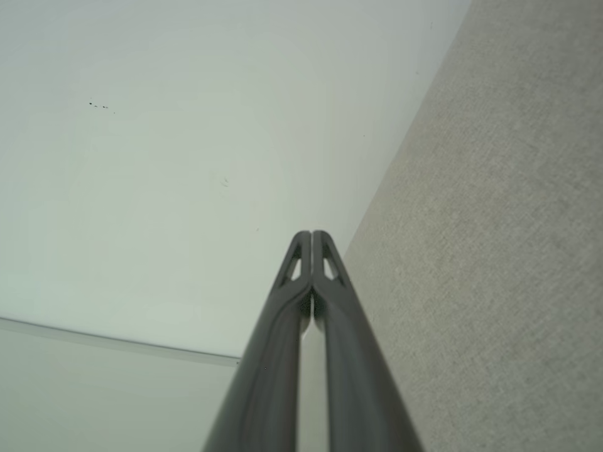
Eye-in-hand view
Where along the depth axis is point (44, 423), counting from the camera?
72.3 centimetres
Depth check: which is nearer the camera, point (408, 222) or point (532, 287)?
Point (532, 287)
Between point (537, 203) and point (146, 190), what's closest to the camera?
Point (537, 203)
Depth to point (75, 283), please.
84.2 centimetres
